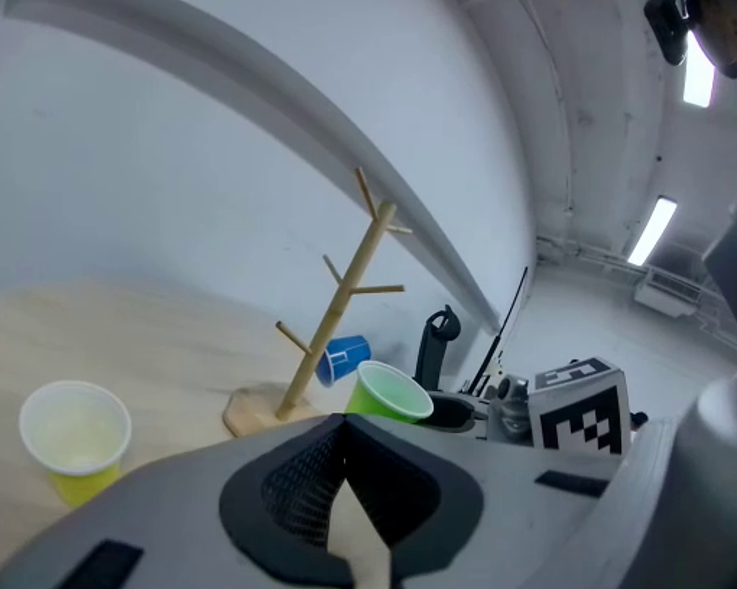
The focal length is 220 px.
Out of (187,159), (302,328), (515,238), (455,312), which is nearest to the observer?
(187,159)

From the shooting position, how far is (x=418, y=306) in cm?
151.6

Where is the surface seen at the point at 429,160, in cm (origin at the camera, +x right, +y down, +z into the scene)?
(30.0, -63.4, 94.3)

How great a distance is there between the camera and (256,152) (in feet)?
2.015

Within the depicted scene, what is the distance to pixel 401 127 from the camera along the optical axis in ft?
2.551

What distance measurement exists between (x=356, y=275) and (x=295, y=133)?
74.1 centimetres

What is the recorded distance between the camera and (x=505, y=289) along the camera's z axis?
7.664 feet

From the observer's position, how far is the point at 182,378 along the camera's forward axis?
0.235 m

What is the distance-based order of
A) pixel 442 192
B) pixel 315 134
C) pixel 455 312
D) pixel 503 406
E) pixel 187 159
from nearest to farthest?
pixel 503 406 < pixel 187 159 < pixel 315 134 < pixel 442 192 < pixel 455 312

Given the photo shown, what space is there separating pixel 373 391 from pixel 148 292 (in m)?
0.601

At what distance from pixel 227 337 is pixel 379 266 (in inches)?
33.46

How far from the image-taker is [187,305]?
46.1 centimetres

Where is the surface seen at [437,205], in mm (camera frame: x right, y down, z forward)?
(354, -453, 1064)

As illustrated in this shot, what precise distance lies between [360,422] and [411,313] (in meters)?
1.429

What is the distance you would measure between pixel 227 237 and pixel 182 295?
251mm

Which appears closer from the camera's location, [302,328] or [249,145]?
[249,145]

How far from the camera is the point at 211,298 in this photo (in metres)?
0.621

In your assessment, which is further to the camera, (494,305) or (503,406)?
(494,305)

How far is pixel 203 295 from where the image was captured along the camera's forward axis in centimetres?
59.9

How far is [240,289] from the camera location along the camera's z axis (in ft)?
2.381

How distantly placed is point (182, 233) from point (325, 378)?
2.182ft

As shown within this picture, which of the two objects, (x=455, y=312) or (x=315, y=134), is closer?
(x=315, y=134)

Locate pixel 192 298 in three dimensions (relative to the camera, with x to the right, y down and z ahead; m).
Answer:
(-0.518, 0.008, 0.531)
